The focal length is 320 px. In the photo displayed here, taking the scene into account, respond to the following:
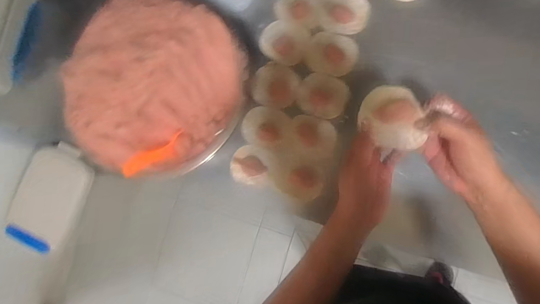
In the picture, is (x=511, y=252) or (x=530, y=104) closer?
(x=511, y=252)

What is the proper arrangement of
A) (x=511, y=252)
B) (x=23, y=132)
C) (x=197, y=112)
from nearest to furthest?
1. (x=511, y=252)
2. (x=197, y=112)
3. (x=23, y=132)

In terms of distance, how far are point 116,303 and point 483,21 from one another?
1.78 meters

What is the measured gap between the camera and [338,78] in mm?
542

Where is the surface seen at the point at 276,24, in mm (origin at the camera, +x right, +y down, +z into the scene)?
(12, -226, 567)

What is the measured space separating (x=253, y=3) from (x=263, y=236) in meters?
1.03

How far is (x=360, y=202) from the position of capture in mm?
378

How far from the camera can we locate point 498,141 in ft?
1.67

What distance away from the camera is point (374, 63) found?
1.800 ft

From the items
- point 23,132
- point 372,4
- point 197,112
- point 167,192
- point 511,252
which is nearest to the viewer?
point 511,252

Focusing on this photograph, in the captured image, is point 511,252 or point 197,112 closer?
point 511,252

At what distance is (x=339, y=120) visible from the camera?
54.5 cm

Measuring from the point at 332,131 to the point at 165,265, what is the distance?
53.59 inches

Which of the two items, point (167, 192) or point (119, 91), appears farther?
point (167, 192)

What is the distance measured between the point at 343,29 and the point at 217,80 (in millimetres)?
253

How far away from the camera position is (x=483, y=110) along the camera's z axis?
510 millimetres

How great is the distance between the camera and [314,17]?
1.836 ft

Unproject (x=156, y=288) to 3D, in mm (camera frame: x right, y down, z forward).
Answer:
(-566, 681, 1585)

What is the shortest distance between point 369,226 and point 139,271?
1.50 metres

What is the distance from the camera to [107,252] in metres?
1.49

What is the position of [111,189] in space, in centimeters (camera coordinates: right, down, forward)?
(-66.3, 15.5, 133.0)

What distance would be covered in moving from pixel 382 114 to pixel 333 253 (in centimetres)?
17.6

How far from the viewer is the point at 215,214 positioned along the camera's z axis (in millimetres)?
1496
